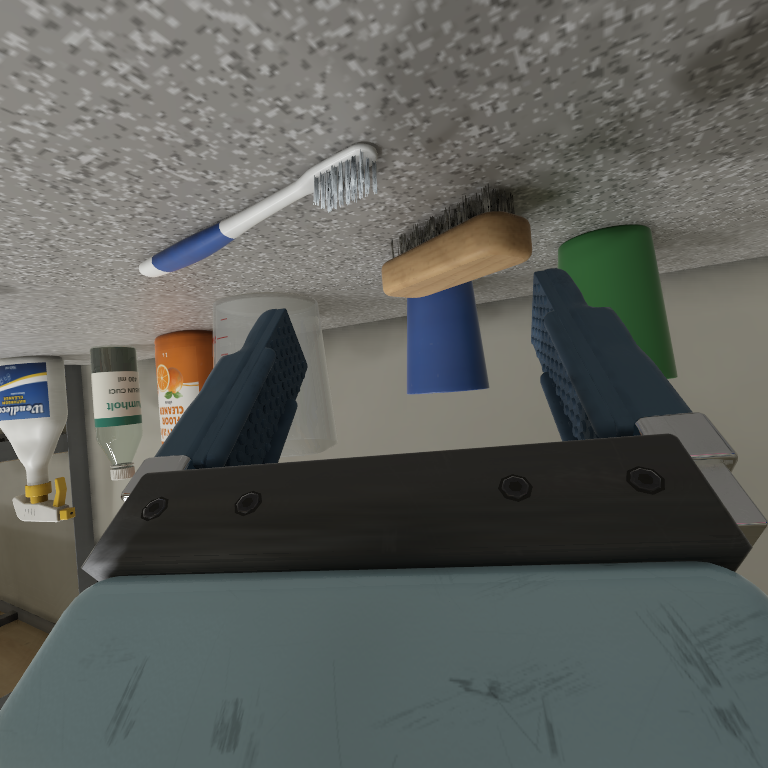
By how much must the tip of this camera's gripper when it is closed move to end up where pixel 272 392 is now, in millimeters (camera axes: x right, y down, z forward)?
(-46, 26, -21)

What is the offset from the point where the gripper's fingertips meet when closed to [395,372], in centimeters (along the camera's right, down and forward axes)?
(0.6, 0.7, 40.3)

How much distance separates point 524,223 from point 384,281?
0.290 feet

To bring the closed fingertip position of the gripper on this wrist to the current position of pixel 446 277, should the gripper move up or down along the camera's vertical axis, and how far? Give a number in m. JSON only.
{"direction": "up", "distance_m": 0.036}

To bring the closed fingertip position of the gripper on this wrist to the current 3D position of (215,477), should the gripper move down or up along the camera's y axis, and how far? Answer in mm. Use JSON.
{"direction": "down", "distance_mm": 40}

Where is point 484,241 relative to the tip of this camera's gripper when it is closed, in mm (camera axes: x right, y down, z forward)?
(37, -43, 33)

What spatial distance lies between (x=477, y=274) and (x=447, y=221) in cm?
3.3

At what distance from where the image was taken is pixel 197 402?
11.1 centimetres

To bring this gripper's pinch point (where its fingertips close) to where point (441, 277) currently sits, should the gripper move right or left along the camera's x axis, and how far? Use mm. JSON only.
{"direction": "right", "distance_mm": 22}

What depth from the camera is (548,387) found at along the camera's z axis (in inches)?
4.84

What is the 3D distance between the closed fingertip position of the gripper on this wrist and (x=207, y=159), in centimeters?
9.8

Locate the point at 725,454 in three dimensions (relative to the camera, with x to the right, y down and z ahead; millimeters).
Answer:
(57, 12, 67)

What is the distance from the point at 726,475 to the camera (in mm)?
66

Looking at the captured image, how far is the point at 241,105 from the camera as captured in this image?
125mm

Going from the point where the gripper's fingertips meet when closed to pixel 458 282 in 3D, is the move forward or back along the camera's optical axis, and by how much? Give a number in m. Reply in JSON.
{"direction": "forward", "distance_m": 0.083}

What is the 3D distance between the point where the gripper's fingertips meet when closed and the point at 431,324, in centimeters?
18.6

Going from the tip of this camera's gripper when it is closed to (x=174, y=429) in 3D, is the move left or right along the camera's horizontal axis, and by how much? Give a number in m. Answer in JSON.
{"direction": "left", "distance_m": 0.064}

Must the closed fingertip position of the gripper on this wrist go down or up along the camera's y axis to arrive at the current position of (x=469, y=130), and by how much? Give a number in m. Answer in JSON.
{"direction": "up", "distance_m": 0.070}

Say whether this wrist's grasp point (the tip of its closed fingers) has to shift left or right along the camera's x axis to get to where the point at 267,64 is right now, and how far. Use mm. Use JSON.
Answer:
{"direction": "left", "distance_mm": 42}

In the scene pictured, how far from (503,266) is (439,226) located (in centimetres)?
4.3
